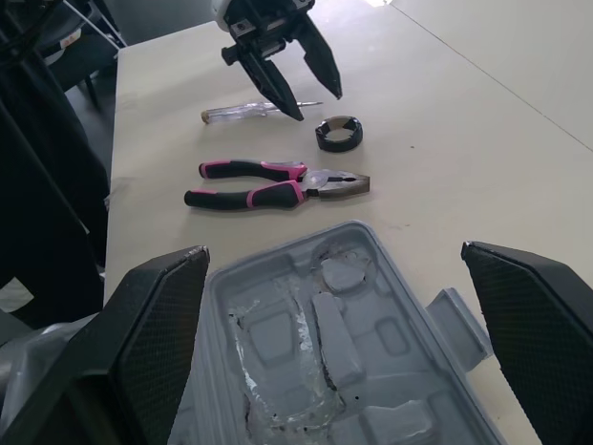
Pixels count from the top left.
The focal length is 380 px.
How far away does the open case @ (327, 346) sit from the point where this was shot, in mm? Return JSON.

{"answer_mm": 219}

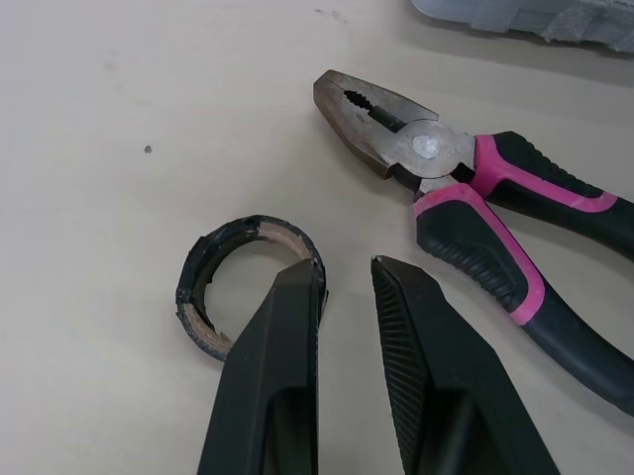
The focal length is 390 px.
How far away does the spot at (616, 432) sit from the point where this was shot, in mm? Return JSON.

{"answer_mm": 102}

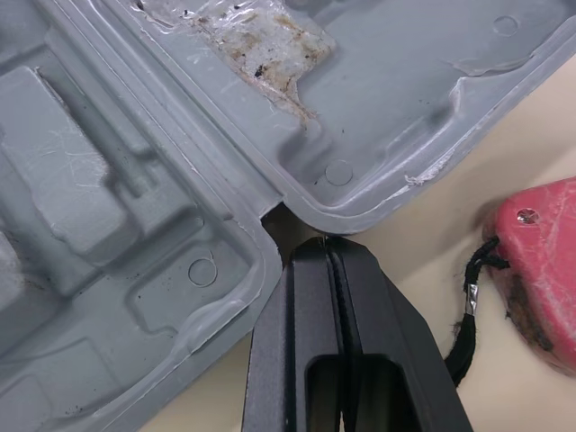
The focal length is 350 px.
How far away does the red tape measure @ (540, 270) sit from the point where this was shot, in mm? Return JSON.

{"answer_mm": 98}

